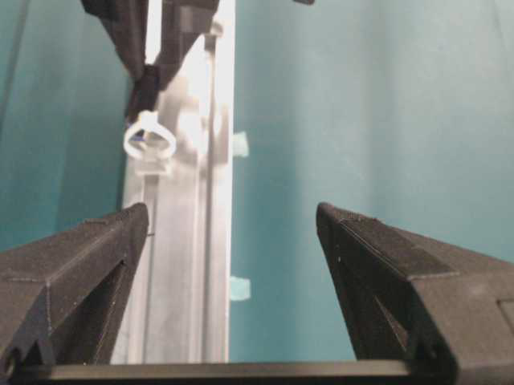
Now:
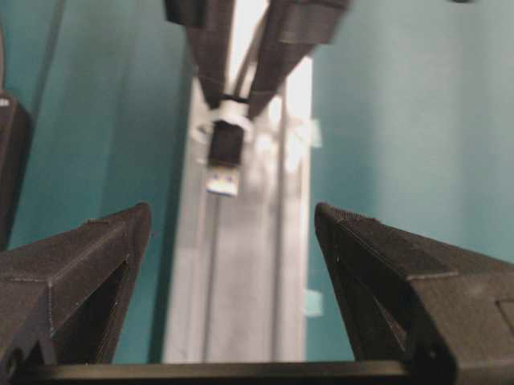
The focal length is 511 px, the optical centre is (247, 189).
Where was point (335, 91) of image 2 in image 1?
[260, 105]
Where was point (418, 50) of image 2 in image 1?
[332, 67]
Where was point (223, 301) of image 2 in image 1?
[160, 289]
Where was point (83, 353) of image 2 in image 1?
on the gripper
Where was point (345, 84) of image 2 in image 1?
[269, 99]
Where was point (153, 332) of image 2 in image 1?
hidden
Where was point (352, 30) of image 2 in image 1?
[275, 51]
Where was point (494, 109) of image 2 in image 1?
[398, 115]
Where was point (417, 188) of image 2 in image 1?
[331, 186]
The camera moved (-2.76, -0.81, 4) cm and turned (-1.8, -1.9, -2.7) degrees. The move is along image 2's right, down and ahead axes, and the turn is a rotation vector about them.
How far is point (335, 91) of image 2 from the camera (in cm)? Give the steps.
Same point in image 1: (260, 105)
Lens distortion: small
With the camera's turn undone = (260, 105) rotated by (1.8, 1.9, 2.7) degrees = (281, 89)
Shift in x = 281 - 335 = -54 px
Pixels from centre = 281 - 247 = 34 px
Depth = (focal length · move right - pixels from centre · move ahead) / shift = (511 · (-2.76) - 34 · 4) / (-54) = (-1410.36 - 136) / (-54) = -1546.36 / (-54) = 28.6 cm
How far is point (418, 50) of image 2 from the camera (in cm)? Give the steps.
Same point in image 1: (332, 67)
Lens distortion: small
With the camera's turn undone = (332, 67) rotated by (1.8, 1.9, 2.7) degrees = (356, 54)
Shift in x = 356 - 418 = -62 px
Pixels from centre = 356 - 247 = 109 px
Depth = (focal length · move right - pixels from centre · move ahead) / shift = (511 · (-2.76) - 109 · 4) / (-62) = (-1410.36 - 436) / (-62) = -1846.36 / (-62) = 29.8 cm
